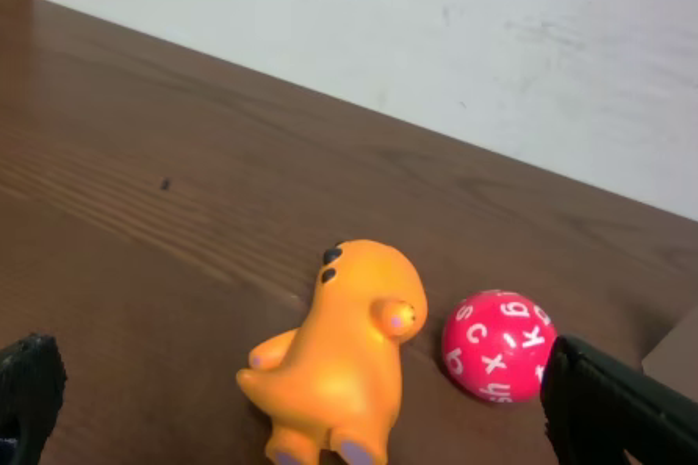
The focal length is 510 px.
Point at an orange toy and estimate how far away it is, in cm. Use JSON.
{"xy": [324, 378], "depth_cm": 22.2}
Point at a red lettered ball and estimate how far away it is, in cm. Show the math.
Position in the image: (501, 334)
Endpoints: (480, 396), (512, 293)
Size in the image = √((512 - 480)² + (396 - 293)²) = 108 px
Real size ≈ 6.2 cm
Distance from the camera = focal length × real size / size in the image = 510 × 6.2 / 108 = 29.3 cm
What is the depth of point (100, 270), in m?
0.322
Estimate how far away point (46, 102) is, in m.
0.473
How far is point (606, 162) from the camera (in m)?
0.566
